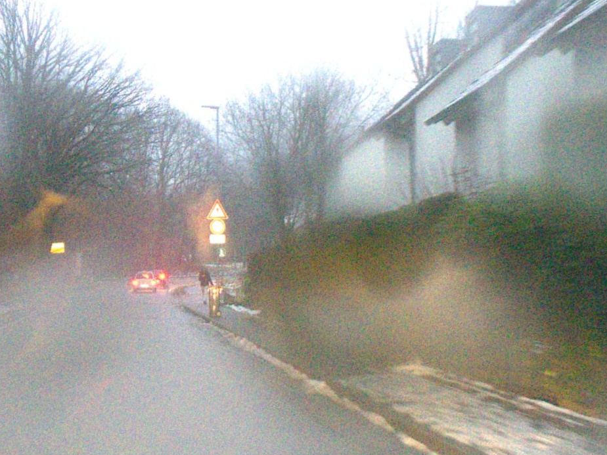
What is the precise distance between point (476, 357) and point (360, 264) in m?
4.93

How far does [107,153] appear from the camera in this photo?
59398 millimetres

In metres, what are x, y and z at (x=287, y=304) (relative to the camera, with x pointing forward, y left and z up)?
(27.91, 0.43, -1.92)

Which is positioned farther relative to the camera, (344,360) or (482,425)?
(344,360)

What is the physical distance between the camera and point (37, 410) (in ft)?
37.5

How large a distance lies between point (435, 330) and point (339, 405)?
105 inches

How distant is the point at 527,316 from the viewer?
38.8ft

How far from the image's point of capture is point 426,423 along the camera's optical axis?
10093 millimetres

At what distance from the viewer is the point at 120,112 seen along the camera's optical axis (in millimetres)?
58574

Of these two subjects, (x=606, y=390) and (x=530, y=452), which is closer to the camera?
(x=530, y=452)

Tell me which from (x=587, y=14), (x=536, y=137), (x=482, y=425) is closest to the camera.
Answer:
(x=482, y=425)

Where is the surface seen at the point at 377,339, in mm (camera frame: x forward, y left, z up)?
(17946, -1225, -1789)

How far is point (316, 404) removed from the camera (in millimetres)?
12397

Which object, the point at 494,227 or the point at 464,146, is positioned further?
the point at 464,146

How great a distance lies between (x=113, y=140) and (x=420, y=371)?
157 ft

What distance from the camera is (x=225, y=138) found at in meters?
42.9

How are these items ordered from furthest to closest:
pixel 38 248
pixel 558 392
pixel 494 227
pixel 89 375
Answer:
pixel 38 248 → pixel 89 375 → pixel 494 227 → pixel 558 392

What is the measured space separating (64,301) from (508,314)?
56.6m

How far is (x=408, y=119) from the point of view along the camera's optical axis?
2810cm

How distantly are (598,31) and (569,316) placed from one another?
7.93 meters

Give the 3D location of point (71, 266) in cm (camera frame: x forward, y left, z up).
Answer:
(6634, 1468, -233)

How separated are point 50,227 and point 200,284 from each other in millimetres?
26122

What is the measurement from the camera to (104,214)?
219ft
